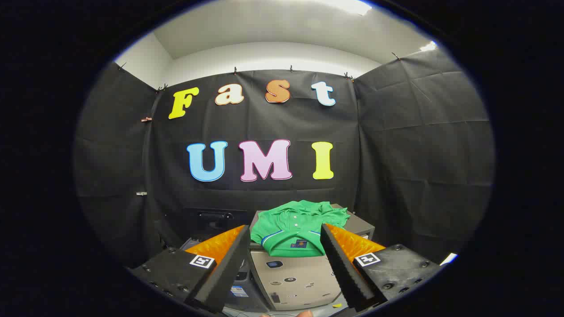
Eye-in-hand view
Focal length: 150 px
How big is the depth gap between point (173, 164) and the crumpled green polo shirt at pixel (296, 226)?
51.1 cm
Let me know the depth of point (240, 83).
103.9 cm
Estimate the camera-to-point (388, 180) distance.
77.1 cm
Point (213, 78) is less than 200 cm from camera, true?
yes
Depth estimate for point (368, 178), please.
94.7 cm
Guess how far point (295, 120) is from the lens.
105.1 cm
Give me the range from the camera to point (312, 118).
106.2 cm
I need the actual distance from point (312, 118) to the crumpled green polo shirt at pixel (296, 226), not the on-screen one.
90.9 cm
